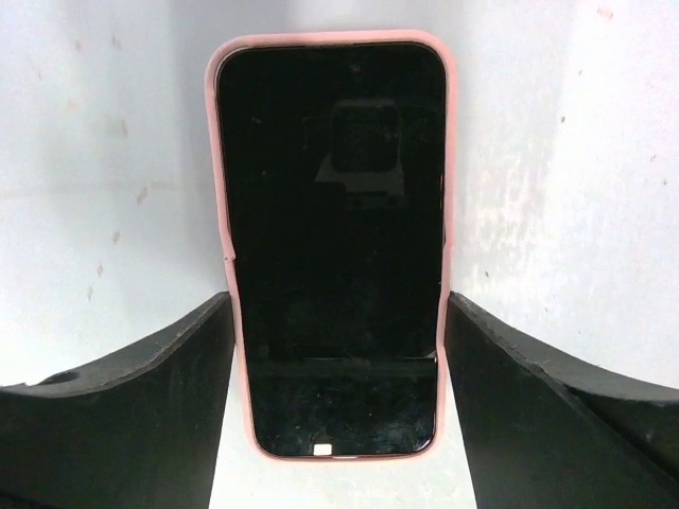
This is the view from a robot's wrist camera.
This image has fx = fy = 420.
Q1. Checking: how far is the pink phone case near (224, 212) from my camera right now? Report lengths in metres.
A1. Close to 0.144 m.

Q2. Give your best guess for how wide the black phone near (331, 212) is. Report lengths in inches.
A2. Probably around 3.2 in.

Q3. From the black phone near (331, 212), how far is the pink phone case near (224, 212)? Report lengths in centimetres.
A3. Roughly 3.7 cm in a straight line.

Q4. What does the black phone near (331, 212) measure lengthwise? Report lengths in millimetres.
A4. About 153 mm.

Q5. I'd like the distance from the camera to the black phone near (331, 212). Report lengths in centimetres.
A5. Roughly 14.2 cm from the viewpoint.

